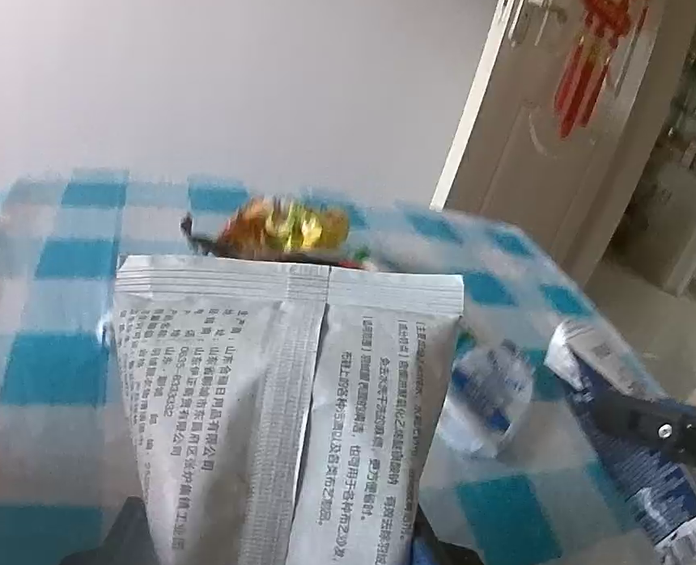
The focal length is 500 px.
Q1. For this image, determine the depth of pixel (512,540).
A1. 21.8 cm.

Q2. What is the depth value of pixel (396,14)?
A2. 133.6 cm.

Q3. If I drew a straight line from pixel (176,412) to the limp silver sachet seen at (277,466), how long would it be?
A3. 2.6 cm.

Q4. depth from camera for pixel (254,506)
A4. 9.3 cm.

